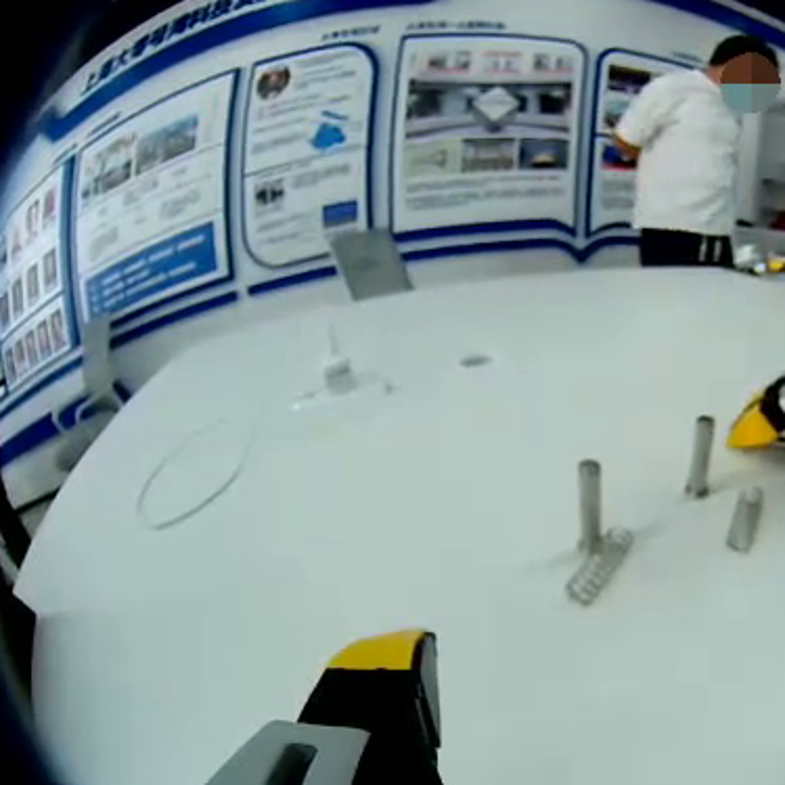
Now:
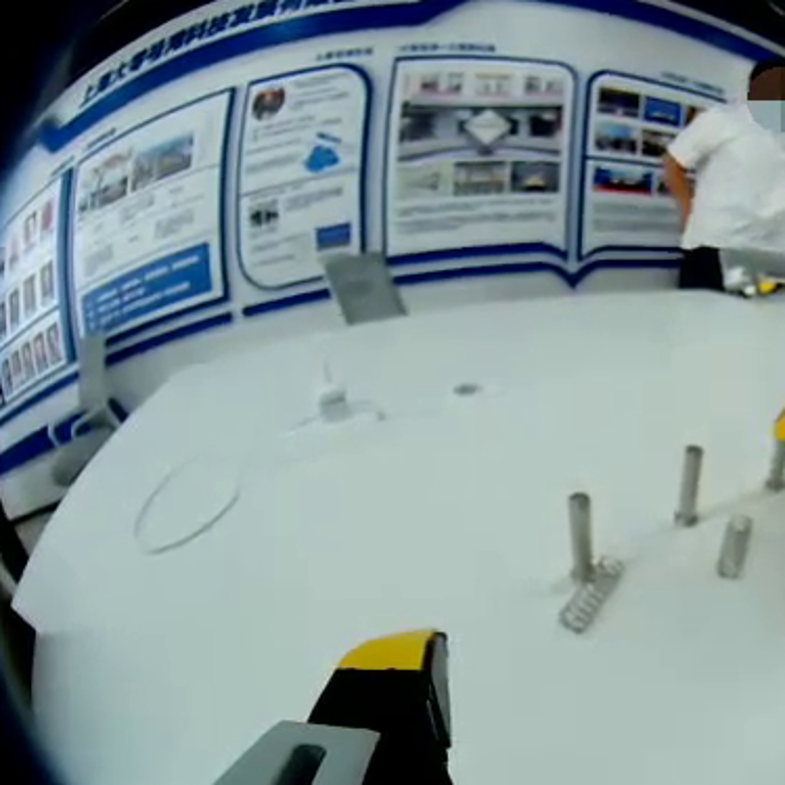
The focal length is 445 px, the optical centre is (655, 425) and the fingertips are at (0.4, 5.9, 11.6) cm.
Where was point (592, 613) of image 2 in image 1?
[600, 585]
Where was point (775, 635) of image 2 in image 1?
out of view
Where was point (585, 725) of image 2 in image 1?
[591, 701]
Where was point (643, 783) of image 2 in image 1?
[650, 763]
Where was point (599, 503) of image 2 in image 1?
[609, 471]
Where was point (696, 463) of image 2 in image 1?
[707, 434]
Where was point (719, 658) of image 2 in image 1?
[729, 634]
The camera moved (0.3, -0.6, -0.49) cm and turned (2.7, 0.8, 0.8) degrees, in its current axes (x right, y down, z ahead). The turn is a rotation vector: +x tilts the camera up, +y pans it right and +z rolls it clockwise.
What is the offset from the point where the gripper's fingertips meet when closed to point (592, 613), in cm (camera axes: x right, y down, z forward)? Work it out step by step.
Match in image 1: (600, 585)
Lens distortion: small
Without the rotation = (600, 585) rotated by (-2.7, -0.8, -0.8) degrees = (595, 610)
Disparity in x = 595 − 592 = 3 px, too small to triangulate
Depth by eye ≈ 22.4 cm
Right of the camera ≈ -3.4 cm
Down from the camera ≈ 10.2 cm
From the fingertips = (right, down, depth) − fingertips = (-3.4, 10.2, 22.4) − (0.4, 5.9, 11.6) = (-3.8, 4.3, 10.8) cm
Between the fingers? no
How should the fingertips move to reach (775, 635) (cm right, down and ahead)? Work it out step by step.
Match in image 1: out of view, so can't triangulate
Depth by eye ≈ 21.8 cm
Right of the camera ≈ 6.6 cm
Down from the camera ≈ 11.5 cm
From the fingertips = (right, down, depth) − fingertips = (6.6, 11.5, 21.8) − (0.4, 5.9, 11.6) = (6.2, 5.6, 10.2) cm
Between the fingers? no
